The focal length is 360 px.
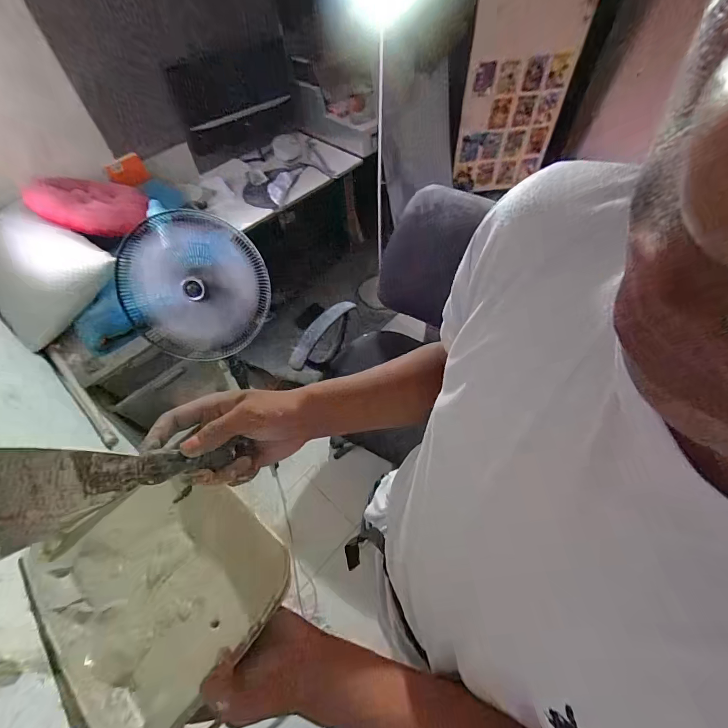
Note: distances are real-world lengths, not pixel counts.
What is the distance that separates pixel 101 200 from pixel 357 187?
3.366ft

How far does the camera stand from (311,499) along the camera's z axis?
1.388 metres

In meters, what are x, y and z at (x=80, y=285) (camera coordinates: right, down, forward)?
(-0.891, -0.246, 1.141)

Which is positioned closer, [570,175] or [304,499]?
[570,175]

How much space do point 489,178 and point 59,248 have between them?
205.7cm

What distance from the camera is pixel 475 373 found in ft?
0.824

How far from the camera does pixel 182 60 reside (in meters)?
1.167

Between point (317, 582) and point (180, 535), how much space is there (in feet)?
3.256

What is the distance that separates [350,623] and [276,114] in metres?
2.019

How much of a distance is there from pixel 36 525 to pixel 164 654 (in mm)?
217

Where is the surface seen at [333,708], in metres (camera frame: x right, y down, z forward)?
(-0.026, 0.293, 0.309)

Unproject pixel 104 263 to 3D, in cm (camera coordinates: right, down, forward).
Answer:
(-79.8, -31.0, 111.7)

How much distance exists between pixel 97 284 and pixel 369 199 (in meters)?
1.213

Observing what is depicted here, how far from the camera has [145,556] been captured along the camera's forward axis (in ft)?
1.364

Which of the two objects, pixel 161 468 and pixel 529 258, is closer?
pixel 529 258

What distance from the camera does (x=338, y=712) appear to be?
1.013 ft

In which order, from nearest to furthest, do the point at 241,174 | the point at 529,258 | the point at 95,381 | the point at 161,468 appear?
the point at 529,258, the point at 161,468, the point at 95,381, the point at 241,174

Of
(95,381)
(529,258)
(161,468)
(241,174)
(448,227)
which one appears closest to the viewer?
(529,258)

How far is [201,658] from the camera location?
341 mm

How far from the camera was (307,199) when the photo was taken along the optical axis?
1.611 m

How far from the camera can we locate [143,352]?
4.129ft

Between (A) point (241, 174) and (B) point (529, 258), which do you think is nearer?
(B) point (529, 258)

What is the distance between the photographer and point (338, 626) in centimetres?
117.9
